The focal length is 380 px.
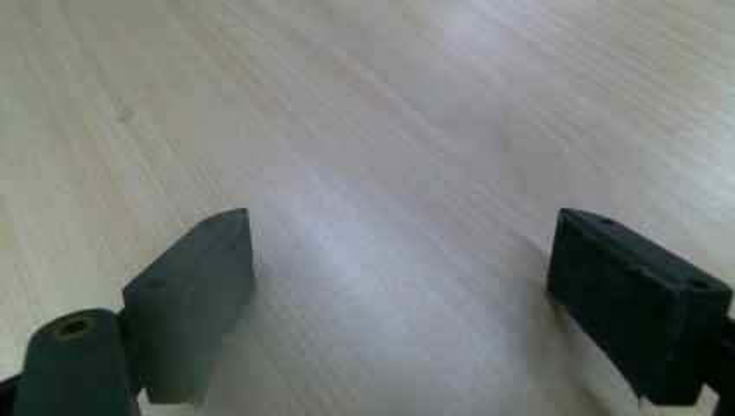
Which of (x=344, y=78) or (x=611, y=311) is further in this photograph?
(x=344, y=78)

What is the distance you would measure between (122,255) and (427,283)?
87 mm

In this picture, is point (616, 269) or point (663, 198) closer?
point (616, 269)

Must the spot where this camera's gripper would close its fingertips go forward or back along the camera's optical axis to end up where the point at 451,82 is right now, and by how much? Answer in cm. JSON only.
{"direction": "forward", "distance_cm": 2.6}

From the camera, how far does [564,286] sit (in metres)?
0.088

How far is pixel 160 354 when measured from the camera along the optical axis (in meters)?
0.062

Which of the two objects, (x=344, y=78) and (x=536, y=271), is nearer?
(x=536, y=271)

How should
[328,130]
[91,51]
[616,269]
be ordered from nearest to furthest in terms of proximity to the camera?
1. [616,269]
2. [328,130]
3. [91,51]

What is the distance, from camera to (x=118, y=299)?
0.331 ft

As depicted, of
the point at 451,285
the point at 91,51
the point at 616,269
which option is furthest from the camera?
the point at 91,51

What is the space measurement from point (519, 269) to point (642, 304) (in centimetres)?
4.1

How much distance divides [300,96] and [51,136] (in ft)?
0.283

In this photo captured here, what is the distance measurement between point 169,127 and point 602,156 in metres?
0.146

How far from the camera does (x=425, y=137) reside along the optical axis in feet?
0.413

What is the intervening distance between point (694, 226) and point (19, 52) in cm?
24.6

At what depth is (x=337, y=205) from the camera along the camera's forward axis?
114mm

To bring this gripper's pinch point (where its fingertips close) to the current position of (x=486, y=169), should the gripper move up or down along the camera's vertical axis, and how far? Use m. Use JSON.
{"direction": "up", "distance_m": 0.019}

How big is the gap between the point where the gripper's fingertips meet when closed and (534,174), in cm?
4.8

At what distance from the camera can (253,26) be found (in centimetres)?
15.5

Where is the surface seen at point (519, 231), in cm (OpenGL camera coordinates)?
(4.4, -0.7, -10.9)

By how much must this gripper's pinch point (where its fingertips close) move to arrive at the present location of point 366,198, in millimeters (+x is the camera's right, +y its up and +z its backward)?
(-9, 9, -3)

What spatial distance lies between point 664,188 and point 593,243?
0.065 metres

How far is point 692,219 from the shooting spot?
0.362 ft

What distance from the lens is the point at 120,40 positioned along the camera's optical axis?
0.499 feet

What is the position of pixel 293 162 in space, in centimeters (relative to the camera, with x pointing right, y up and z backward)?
(-2.4, 1.5, -12.2)

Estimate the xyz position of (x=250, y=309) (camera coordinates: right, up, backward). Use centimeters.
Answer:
(-3.1, -2.7, -9.9)

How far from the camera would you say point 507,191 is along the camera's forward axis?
11.6 cm
